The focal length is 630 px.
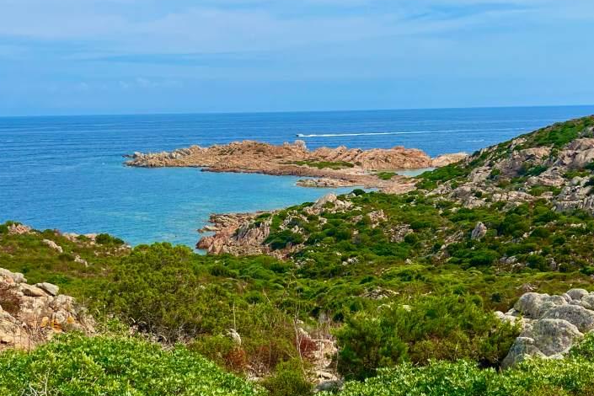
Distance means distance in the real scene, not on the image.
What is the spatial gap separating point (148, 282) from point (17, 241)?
2616cm

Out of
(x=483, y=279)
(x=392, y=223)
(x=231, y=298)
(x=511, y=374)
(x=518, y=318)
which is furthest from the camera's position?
(x=392, y=223)

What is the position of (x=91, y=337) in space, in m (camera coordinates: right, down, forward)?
(-5.01, 3.40, 15.39)

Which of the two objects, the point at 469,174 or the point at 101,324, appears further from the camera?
the point at 469,174

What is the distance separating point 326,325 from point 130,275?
7.68m

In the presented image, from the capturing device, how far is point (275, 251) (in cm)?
5371

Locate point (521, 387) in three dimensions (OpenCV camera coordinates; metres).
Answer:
(3.69, 3.12, 10.46)

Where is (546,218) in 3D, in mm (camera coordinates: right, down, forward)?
(17938, 1487, 45671)

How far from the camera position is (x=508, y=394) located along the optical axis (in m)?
10.7

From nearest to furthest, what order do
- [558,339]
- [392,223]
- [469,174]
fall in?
1. [558,339]
2. [392,223]
3. [469,174]

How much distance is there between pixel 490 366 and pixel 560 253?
81.1 feet

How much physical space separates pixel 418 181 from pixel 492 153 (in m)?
9.96

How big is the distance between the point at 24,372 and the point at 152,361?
239cm

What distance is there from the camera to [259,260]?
4748cm

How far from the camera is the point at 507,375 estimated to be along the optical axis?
11.5 m

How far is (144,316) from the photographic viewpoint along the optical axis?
2072 centimetres

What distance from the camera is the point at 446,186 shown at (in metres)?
68.3

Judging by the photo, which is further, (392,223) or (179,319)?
(392,223)

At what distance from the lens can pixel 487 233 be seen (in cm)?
4489

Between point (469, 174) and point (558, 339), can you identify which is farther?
point (469, 174)

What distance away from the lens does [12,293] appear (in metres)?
23.8

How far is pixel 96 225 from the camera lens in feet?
210

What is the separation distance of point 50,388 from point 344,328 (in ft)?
26.4
